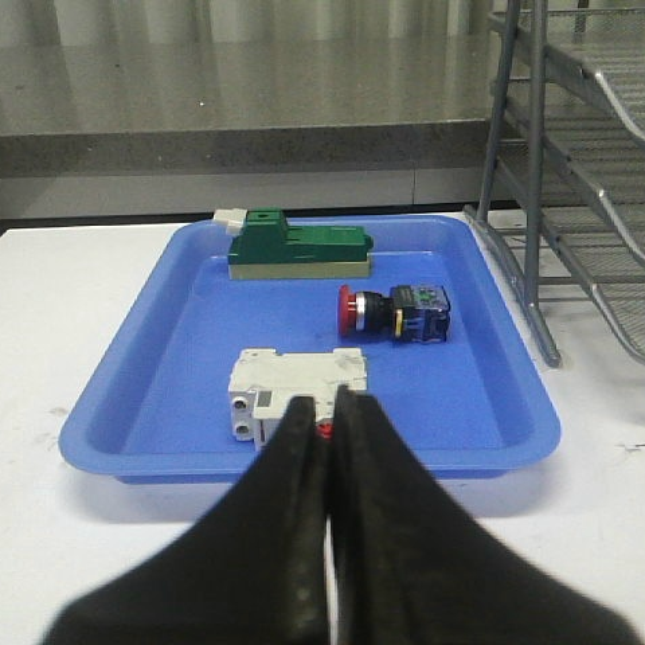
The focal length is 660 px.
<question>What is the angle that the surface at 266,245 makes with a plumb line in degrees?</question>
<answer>5</answer>
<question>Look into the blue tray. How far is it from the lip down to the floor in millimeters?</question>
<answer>30</answer>
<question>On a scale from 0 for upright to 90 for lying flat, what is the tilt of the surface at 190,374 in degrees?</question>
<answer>89</answer>
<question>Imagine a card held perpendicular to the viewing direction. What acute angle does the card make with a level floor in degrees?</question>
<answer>59</answer>
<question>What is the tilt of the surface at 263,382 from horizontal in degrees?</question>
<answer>1</answer>
